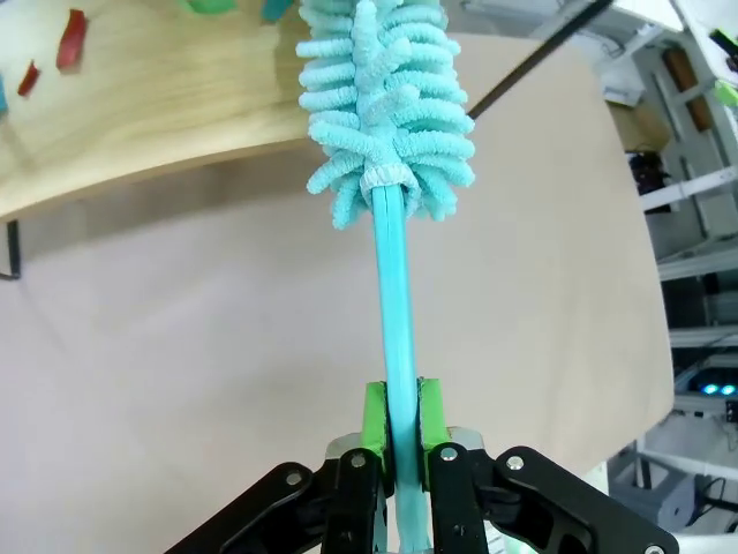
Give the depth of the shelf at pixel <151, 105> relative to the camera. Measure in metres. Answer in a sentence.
The depth of the shelf at pixel <151, 105> is 0.210 m.
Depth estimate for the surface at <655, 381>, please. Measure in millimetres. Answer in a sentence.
Looking through the camera, the surface at <655, 381> is about 528 mm away.
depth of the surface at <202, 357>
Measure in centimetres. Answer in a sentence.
Relative to the camera, the surface at <202, 357> sits at a depth of 35.5 cm.
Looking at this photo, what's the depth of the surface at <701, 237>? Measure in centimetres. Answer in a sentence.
The distance between the lens and the surface at <701, 237> is 207.8 cm.
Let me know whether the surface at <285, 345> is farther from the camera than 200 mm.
yes
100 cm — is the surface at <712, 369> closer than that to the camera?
no
